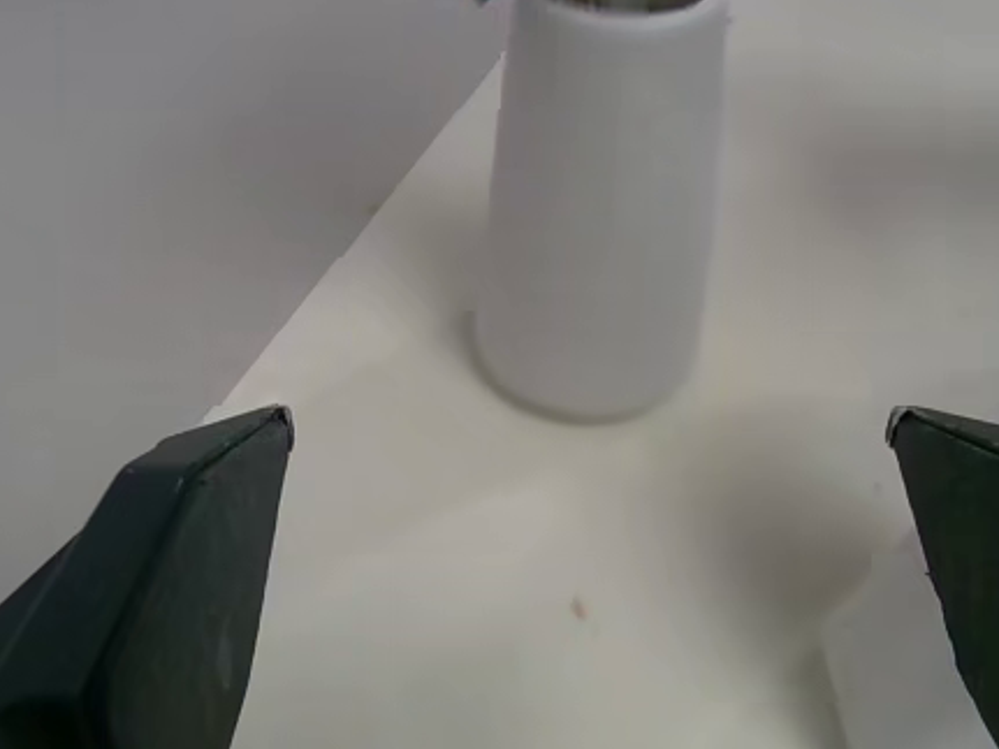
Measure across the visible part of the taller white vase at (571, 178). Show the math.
Physical span ≈ 6.9 cm
Edge pixels: (495, 170), (714, 195)
Span in pixels = √((714 - 495)² + (195 - 170)²) = 220 px
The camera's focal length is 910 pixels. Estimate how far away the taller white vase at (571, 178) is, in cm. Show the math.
Distance = focal length × physical span / span in pixels = 910 × 6.9 / 220 = 28.5 cm
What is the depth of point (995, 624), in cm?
8.3
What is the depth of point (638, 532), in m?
0.297
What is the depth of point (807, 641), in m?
0.266
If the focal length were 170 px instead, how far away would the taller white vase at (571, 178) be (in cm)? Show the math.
Distance = focal length × physical span / span in pixels = 170 × 6.9 / 220 = 5.3 cm
